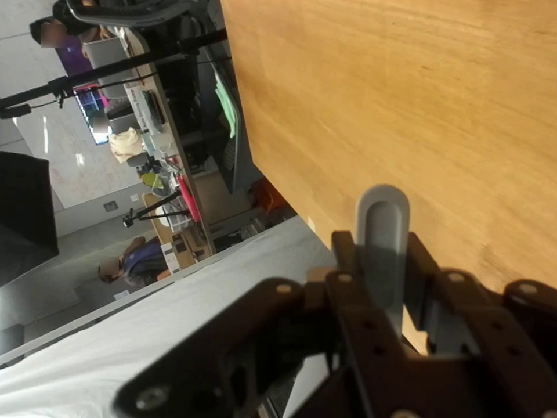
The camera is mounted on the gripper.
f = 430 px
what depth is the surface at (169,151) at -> It's roughly 8.6 ft from the lens.
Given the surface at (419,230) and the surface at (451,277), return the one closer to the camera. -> Going with the surface at (451,277).
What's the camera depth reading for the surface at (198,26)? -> The camera is 8.3 ft from the surface at (198,26).
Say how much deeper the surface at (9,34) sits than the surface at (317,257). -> The surface at (9,34) is farther by 5.9 ft.
